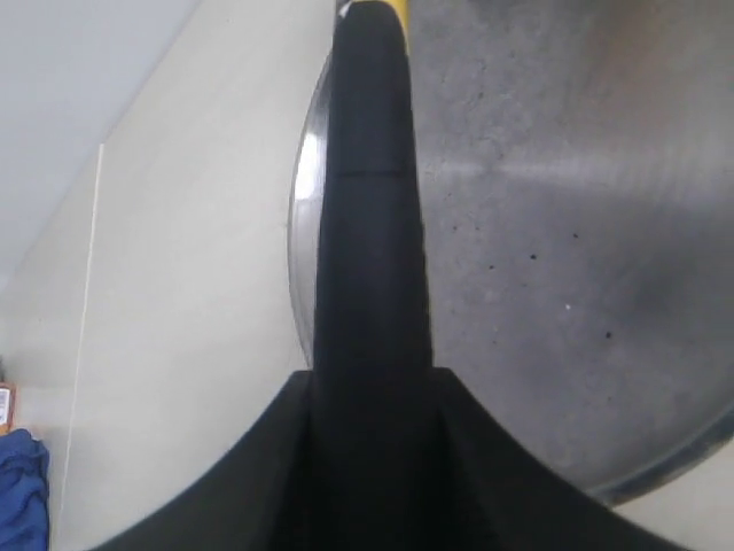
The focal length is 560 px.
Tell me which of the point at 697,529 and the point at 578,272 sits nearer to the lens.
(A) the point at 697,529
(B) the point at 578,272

(A)

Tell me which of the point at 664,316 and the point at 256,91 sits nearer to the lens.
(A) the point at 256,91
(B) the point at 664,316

(B)

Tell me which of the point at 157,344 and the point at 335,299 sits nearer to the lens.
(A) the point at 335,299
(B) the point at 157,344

(A)

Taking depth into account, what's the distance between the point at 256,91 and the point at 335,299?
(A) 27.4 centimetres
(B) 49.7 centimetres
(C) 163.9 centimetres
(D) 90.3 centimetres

(A)

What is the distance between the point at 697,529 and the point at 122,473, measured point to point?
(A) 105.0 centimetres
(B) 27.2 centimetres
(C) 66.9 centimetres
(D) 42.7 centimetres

(D)

